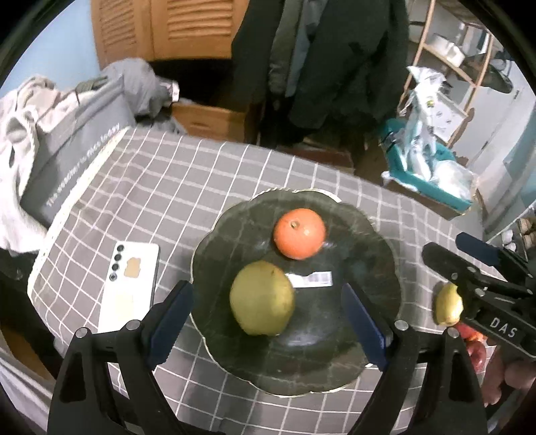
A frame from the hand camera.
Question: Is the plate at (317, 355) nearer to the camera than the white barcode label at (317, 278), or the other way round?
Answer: plate

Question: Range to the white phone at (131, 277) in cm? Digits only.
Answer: 21.9

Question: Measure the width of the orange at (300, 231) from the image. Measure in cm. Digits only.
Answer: 6.4

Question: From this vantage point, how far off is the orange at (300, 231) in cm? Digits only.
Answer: 23.5

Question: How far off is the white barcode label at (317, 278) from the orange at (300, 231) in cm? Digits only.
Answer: 7.1

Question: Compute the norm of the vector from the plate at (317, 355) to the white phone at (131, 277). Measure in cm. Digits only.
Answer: 25.4

